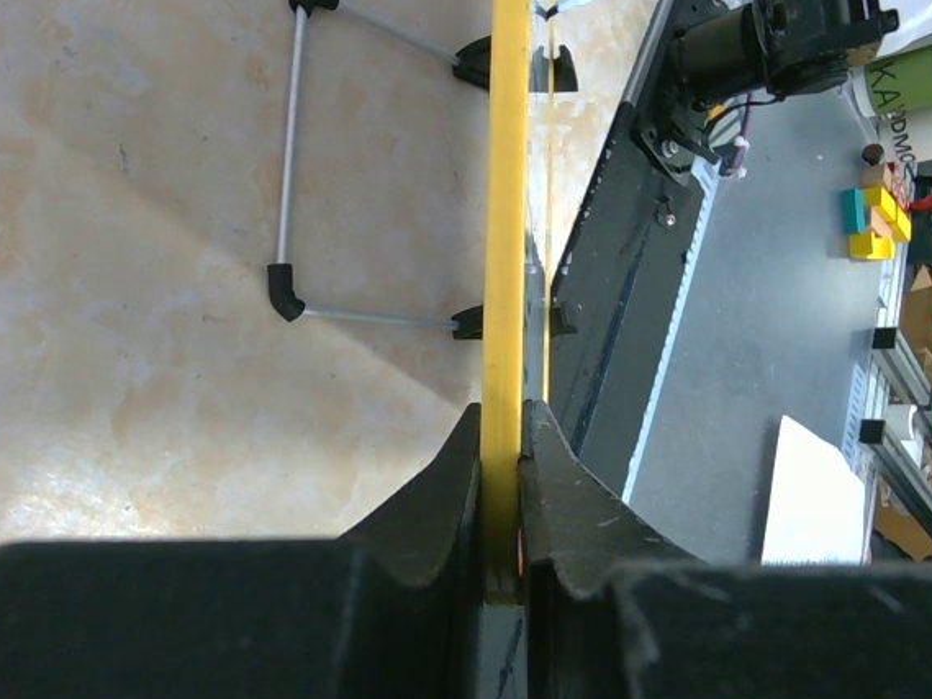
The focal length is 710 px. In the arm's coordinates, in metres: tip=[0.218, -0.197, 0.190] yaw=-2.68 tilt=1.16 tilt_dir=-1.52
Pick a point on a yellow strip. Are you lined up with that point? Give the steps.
Yellow strip: pixel (505, 257)
Going straight down, the gripper lands at: (196, 418)
Offset right in the image: about -0.025 m (measured parallel to the ground, though from here the point appears right of the landing spot)
Offset up in the image: about 0.026 m
Image right, in the arm's axes = (cos(yaw), sin(yaw)) = (cos(-2.68), sin(-2.68)) = (-0.895, -0.445)
Image up, in the arm's axes = (-sin(yaw), cos(yaw)) = (0.445, -0.895)
Move = offset right * image right + offset up * image up = -0.025 * (-0.895, -0.445) + 0.026 * (0.445, -0.895) = (0.034, -0.012) m
Goal = tip + move = (0.218, -0.197) + (0.034, -0.012) = (0.252, -0.209) m
Distance to move = sqrt(0.034^2 + (-0.012)^2) = 0.036 m
Lined up (within 0.02 m)? 0.036 >= 0.02, so no
